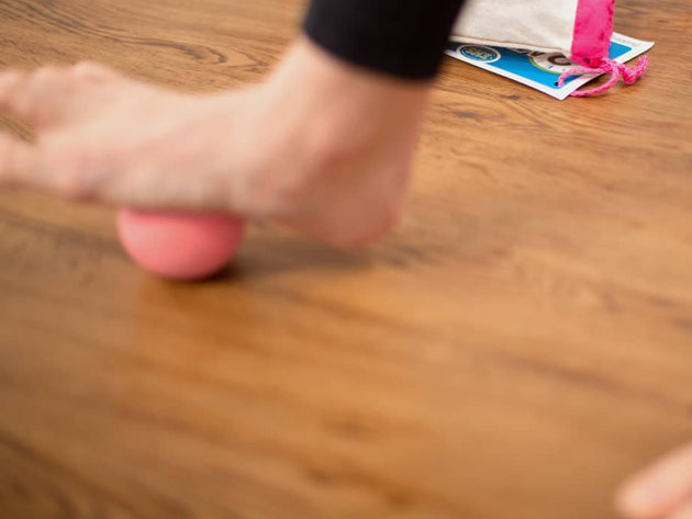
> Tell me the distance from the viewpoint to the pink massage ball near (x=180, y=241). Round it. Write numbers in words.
Eighty-six centimetres.
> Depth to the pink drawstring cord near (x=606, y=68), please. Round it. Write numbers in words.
One hundred nine centimetres.
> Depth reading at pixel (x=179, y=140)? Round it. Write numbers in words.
Eighty-three centimetres.
